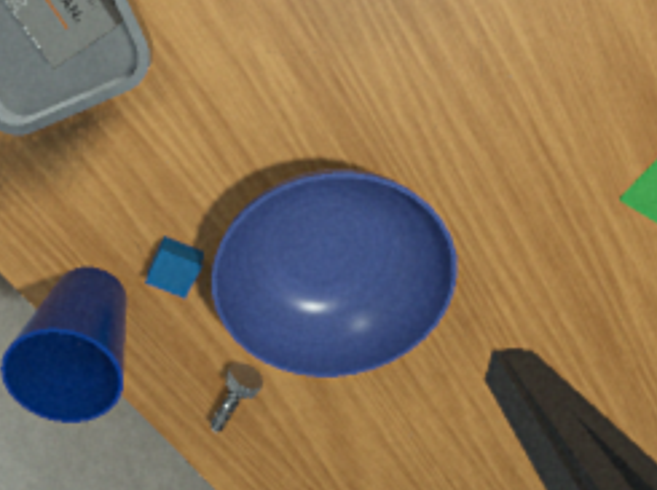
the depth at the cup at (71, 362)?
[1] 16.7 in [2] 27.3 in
[1]
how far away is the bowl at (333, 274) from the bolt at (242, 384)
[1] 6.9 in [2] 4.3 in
[2]
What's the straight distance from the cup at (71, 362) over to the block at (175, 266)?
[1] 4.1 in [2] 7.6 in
[1]
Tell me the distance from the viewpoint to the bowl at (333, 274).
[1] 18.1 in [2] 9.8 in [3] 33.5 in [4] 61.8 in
[1]
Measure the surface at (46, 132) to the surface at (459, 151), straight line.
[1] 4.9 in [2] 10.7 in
[2]
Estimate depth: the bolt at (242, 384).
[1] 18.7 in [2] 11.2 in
[1]
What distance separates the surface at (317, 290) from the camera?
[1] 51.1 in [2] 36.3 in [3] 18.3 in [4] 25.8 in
[3]
